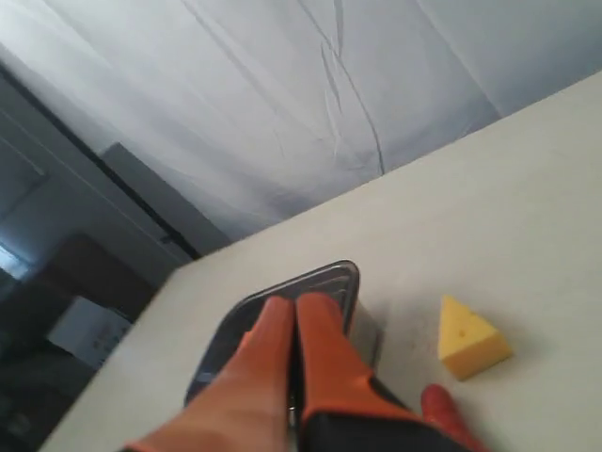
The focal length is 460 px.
Q1. Measured only along the gripper's pointing direction, how far away from the fingertips is the cheese seen at [471, 346]? Use a full sentence.
A1. Depth-wise, along the approach, the cheese seen at [471, 346] lies in front of the fingers by 0.203 m.

Q2. Shift the hand to face the cheese seen at [471, 346]: how much over and up or down? Use a full sentence.
A2. To center the cheese seen at [471, 346] on the tool axis, the gripper moves 0.138 m to the right and 0.160 m down.

